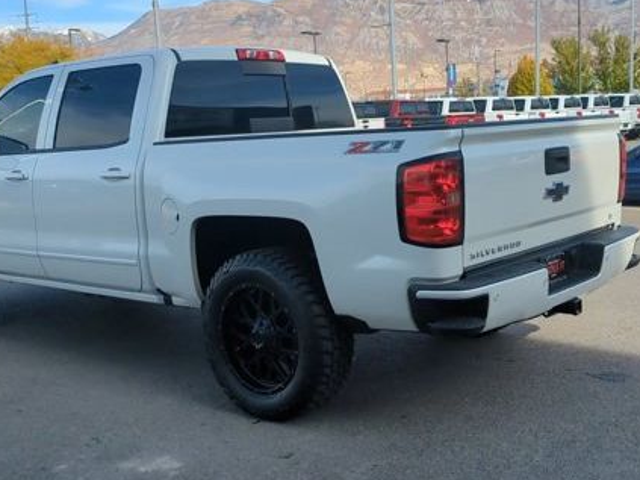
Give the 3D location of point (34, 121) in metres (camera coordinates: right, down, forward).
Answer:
(-2.02, -0.83, 6.03)

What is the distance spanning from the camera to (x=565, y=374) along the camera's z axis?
5.11 meters

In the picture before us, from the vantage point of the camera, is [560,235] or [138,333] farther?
[138,333]

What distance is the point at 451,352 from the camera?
18.8 ft

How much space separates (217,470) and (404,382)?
1.54 metres

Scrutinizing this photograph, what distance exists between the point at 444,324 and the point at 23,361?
3.64 meters

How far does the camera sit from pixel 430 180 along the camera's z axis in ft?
12.4

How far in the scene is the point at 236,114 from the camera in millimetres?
5551

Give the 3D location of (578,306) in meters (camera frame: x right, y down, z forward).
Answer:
(1.52, 0.39, 4.81)

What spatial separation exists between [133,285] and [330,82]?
2.16 m

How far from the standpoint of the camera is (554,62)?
63.7m

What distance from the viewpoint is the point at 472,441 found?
4.20 metres

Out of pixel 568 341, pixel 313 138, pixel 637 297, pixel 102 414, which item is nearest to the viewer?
pixel 313 138

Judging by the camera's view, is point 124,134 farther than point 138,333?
No

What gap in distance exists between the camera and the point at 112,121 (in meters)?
5.40

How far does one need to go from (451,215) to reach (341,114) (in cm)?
260

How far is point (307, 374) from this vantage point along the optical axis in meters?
4.31

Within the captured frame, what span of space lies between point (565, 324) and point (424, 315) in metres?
2.82

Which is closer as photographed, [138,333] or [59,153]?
[59,153]

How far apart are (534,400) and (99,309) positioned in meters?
4.47

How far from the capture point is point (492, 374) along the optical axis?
5202mm

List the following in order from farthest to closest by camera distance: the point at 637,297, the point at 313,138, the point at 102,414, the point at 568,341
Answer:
the point at 637,297 > the point at 568,341 > the point at 102,414 > the point at 313,138

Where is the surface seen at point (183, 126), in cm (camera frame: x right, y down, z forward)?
(-84, -70, 525)
